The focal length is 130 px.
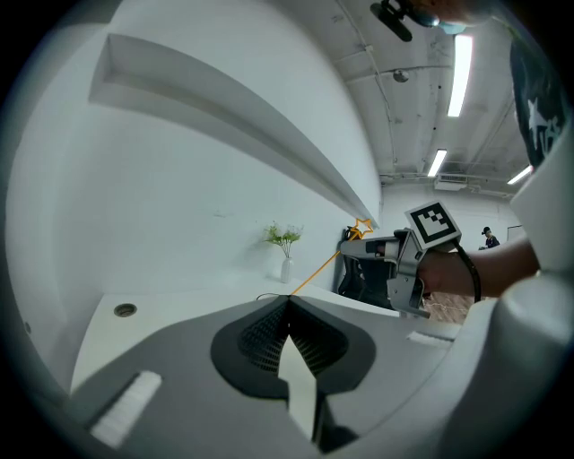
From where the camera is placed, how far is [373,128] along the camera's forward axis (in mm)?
2037

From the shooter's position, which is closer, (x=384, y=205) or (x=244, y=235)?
(x=244, y=235)

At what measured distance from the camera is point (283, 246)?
64.2 cm

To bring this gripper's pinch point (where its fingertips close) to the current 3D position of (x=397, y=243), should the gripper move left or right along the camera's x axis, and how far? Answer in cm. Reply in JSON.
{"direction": "right", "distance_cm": 15.7}

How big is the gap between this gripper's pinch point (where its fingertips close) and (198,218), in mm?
455

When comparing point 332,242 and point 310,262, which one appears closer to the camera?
point 310,262

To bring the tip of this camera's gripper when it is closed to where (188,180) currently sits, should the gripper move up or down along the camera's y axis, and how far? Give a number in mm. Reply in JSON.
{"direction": "up", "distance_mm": 215}

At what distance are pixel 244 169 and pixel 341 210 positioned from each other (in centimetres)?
120.5

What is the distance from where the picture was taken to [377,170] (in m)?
3.193

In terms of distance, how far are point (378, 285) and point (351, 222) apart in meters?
1.757

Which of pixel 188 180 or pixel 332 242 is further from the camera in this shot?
pixel 332 242

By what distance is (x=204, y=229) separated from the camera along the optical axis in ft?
1.442

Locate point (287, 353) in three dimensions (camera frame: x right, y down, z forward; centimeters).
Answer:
(0.0, 26.7, 22.7)

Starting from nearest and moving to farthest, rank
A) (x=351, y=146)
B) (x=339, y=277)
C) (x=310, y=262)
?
(x=310, y=262) → (x=351, y=146) → (x=339, y=277)

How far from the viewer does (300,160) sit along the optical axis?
0.819 meters

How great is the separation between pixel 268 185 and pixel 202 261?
1.484ft

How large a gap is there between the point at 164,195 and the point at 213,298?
367 millimetres

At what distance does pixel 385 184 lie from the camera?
4.158 meters

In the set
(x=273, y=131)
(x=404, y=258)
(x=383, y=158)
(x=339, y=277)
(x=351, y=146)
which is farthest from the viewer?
(x=383, y=158)

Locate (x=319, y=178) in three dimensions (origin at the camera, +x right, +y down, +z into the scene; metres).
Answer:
(0.258, -0.402, 1.037)

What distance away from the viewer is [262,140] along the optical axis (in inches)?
23.37

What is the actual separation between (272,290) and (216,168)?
533 millimetres

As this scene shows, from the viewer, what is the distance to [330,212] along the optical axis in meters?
1.223

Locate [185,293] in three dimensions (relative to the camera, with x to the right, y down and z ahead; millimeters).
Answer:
(-348, 222, 370)

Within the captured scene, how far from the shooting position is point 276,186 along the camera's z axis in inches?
27.31

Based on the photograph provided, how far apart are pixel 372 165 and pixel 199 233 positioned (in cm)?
326.8

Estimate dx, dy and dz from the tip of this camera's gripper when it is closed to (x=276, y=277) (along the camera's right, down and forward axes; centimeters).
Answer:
(-6.6, 20.9, 58.8)
